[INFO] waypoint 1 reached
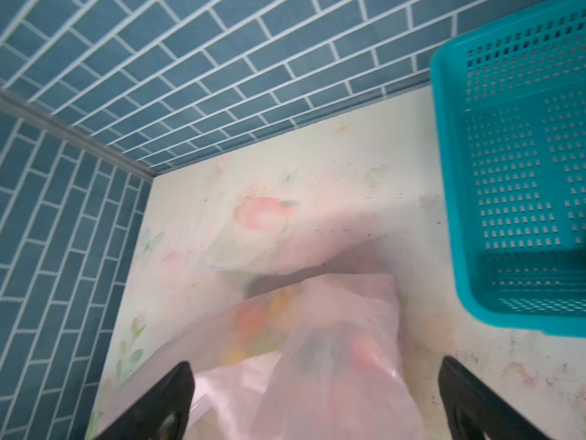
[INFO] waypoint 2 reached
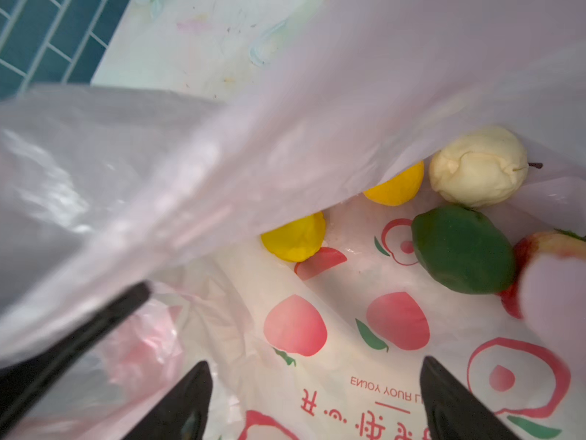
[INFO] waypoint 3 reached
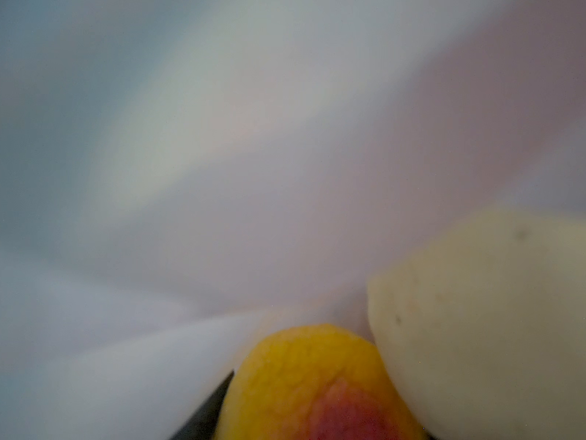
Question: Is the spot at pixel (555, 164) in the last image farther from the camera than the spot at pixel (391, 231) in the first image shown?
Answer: no

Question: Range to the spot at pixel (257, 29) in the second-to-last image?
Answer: 0.39 metres

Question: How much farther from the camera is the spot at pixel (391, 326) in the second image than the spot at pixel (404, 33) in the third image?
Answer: 0.12 metres

